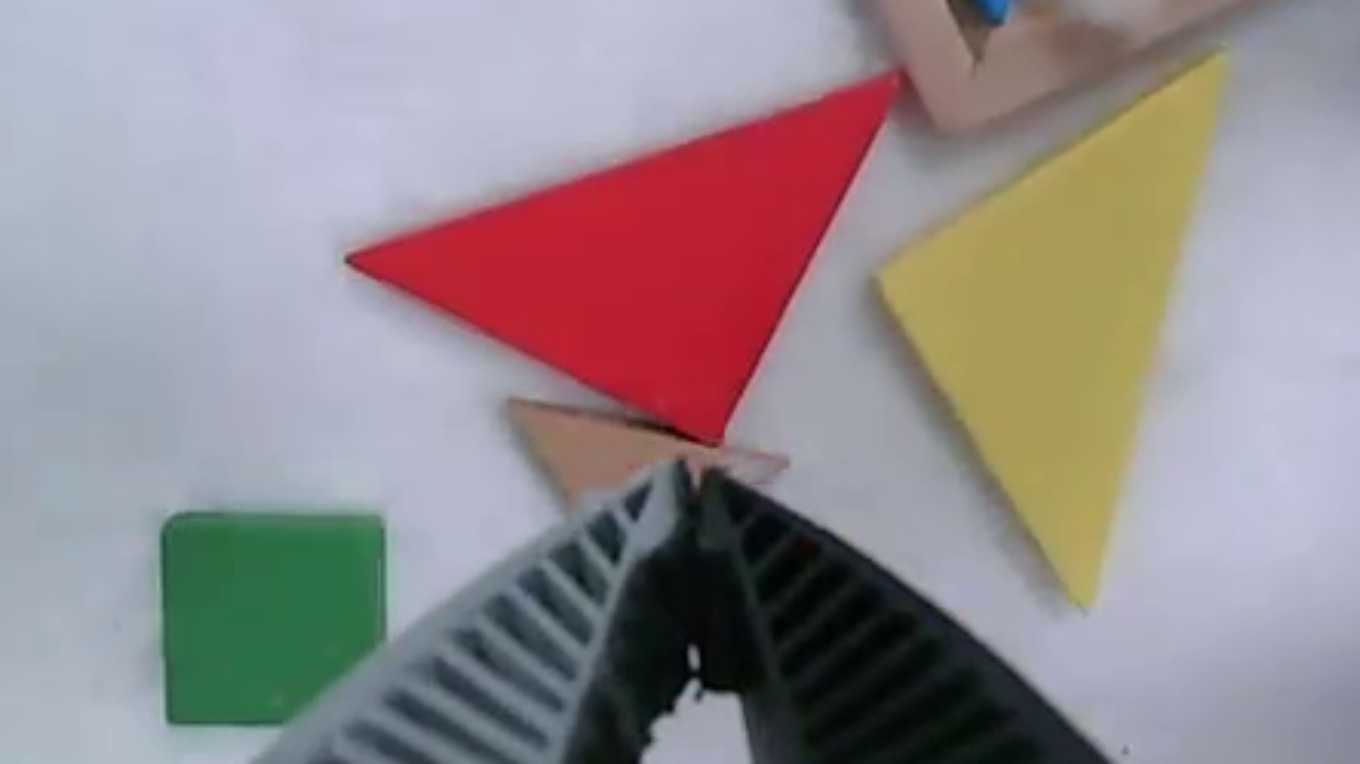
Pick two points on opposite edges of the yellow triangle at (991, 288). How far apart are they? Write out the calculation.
Physical span ~ 4.8 cm
Opposite edges: (889, 262), (1162, 332)
Apparent span = sqrt((1162 - 889)**2 + (332 - 262)**2) = 282 px
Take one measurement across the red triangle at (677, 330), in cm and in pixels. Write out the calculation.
Physical span ~ 4.9 cm
Opposite edges: (622, 163), (713, 440)
Apparent span = sqrt((713 - 622)**2 + (440 - 163)**2) = 292 px
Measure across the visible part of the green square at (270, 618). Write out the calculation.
Physical span ~ 3.8 cm
Opposite edges: (161, 618), (388, 618)
Apparent span = 388 - 161 = 227 px
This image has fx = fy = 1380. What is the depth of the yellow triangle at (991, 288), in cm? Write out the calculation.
Depth = focal length * physical span / apparent span = 1380 * 4.8 / 282 = 23.5 cm
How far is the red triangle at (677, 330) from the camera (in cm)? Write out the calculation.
Depth = focal length * physical span / apparent span = 1380 * 4.9 / 292 = 23.2 cm
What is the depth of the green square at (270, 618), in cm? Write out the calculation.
Depth = focal length * physical span / apparent span = 1380 * 3.8 / 227 = 23.1 cm
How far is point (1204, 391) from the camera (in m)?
0.24
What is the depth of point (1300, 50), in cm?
23.8
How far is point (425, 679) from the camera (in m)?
0.10
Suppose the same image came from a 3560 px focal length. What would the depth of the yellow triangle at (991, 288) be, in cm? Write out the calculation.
Depth = focal length * physical span / apparent span = 3560 * 4.8 / 282 = 60.6 cm
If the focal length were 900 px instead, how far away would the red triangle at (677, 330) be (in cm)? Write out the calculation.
Depth = focal length * physical span / apparent span = 900 * 4.9 / 292 = 15.1 cm
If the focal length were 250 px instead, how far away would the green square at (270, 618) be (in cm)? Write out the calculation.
Depth = focal length * physical span / apparent span = 250 * 3.8 / 227 = 4.2 cm
